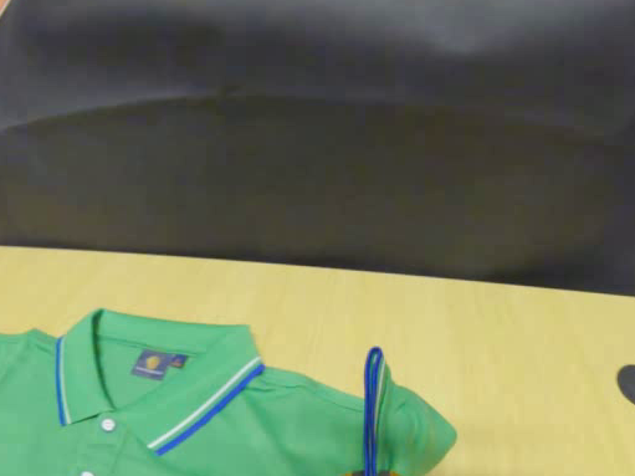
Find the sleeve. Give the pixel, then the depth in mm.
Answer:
(399, 423), 148 mm

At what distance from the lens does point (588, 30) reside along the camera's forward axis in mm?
227

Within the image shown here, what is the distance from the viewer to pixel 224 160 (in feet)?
1.153

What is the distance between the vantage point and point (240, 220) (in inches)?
15.21

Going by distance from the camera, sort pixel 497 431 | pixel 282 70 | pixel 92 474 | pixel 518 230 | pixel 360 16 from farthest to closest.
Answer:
pixel 518 230 → pixel 282 70 → pixel 360 16 → pixel 497 431 → pixel 92 474

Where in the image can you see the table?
[539, 431]

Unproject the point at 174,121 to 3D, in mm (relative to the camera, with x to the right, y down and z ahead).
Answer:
(-130, -123, 335)

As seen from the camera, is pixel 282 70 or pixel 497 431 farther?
pixel 282 70

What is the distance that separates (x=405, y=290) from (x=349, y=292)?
0.054m

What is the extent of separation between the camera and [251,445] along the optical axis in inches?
8.32

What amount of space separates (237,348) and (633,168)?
38.7cm

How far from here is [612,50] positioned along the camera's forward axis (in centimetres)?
23.0

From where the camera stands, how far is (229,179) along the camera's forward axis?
1.188 ft

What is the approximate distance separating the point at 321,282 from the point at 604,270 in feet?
0.995

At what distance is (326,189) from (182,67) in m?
0.183

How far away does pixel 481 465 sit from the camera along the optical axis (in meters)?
0.192

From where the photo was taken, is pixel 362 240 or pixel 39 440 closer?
pixel 39 440

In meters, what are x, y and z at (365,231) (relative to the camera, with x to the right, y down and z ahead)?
(0.045, -0.007, 0.373)

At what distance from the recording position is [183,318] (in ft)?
1.079
